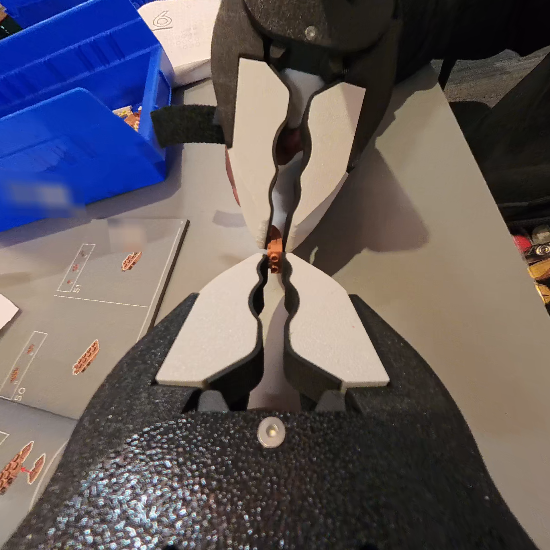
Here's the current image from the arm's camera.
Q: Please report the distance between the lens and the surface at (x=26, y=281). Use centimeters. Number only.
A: 25.2
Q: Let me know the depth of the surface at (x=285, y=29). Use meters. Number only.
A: 0.107
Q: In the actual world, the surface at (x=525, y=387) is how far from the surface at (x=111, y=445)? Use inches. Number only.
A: 7.6
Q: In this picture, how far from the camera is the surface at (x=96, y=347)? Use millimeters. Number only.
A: 195
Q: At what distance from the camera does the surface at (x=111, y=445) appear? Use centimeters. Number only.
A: 5.0
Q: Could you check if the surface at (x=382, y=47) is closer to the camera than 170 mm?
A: Yes
